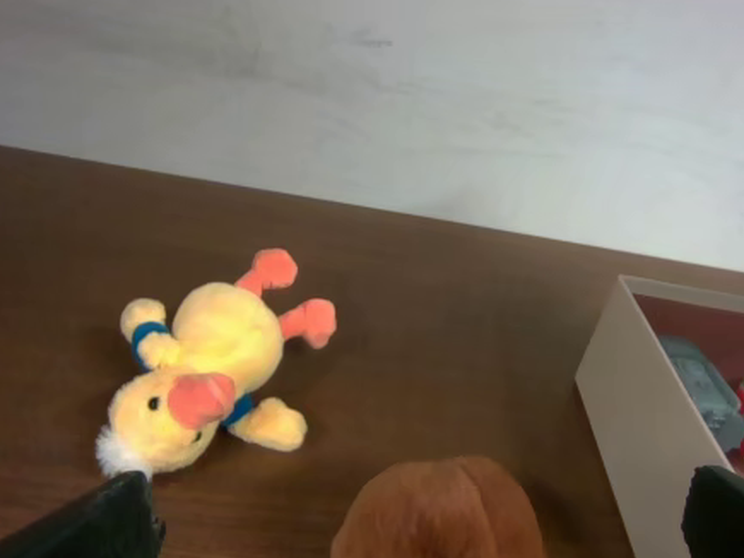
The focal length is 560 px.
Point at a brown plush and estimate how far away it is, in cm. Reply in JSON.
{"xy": [438, 546], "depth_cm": 18.8}
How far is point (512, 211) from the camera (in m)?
0.63
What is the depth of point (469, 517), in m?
0.19
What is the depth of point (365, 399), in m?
0.36
